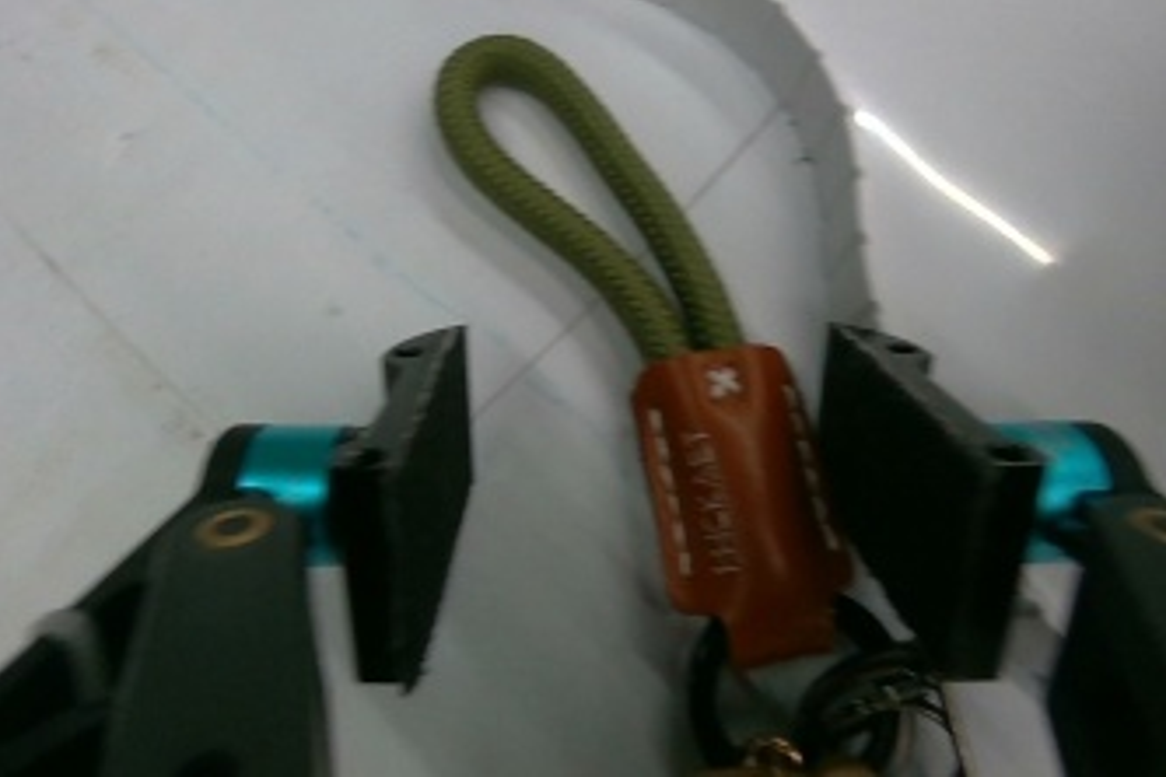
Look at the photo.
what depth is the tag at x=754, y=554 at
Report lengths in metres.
approximately 0.092 m
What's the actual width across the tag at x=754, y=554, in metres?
approximately 0.020 m
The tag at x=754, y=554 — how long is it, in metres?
approximately 0.038 m
